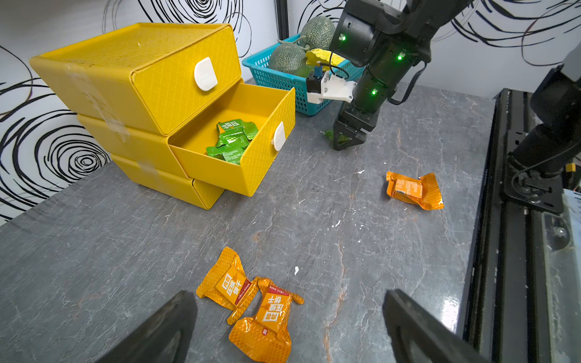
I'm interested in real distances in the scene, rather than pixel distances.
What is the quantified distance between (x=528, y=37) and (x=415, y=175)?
46.1cm

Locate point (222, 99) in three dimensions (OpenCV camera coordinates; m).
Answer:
(-0.132, -0.155, 0.404)

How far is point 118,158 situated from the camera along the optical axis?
0.367 metres

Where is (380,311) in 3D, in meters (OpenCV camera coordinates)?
(0.114, 0.148, 0.250)

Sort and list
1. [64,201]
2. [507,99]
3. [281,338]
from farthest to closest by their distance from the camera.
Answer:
[507,99], [64,201], [281,338]

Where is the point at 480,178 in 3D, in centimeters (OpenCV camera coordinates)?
(34.8, -0.8, 36.7)

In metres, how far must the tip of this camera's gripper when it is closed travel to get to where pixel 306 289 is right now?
0.199

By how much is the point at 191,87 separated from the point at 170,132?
0.218ft

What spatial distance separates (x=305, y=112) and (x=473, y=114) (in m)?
0.408

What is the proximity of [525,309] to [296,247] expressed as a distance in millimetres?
283

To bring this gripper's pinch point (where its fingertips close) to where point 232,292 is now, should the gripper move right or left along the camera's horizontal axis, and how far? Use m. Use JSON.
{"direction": "left", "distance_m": 0.072}

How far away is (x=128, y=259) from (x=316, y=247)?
0.979ft

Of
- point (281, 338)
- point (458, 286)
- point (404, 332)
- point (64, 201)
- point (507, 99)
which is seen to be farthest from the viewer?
point (507, 99)

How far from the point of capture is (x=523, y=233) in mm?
296

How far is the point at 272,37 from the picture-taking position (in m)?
0.798

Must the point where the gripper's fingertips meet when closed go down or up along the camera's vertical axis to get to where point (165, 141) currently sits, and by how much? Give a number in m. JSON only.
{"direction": "up", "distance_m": 0.101}

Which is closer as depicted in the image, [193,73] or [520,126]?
[193,73]

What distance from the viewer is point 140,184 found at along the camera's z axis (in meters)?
0.418

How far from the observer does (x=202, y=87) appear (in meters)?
0.286

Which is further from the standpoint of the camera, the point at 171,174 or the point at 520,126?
the point at 520,126

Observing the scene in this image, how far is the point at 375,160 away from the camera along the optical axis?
42.0 cm

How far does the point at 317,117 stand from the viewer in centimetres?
54.3

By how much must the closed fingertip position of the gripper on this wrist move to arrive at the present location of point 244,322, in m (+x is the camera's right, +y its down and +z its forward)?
(-0.053, 0.105, 0.146)

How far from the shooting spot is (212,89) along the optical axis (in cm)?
31.2

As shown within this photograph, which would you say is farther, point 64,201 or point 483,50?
point 483,50

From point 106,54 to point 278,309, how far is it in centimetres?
38.8

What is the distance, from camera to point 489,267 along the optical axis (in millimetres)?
271
